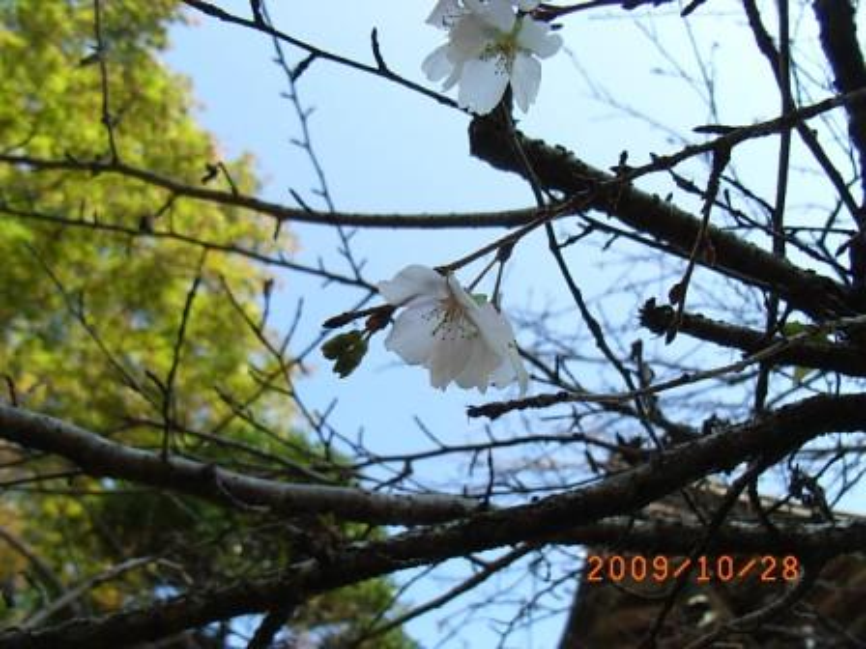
How long is the blossom cluster at pixel (451, 331) physically? Give it in meters. No need to be exact. Answer in a sentence.
Lengthwise, the blossom cluster at pixel (451, 331) comes in at around 0.04 m.
How big is the white petal at pixel (501, 346) along its longest side? Give it in meters. No need to be exact. Answer in a sentence.
Measured end to end, the white petal at pixel (501, 346) is approximately 0.02 m.
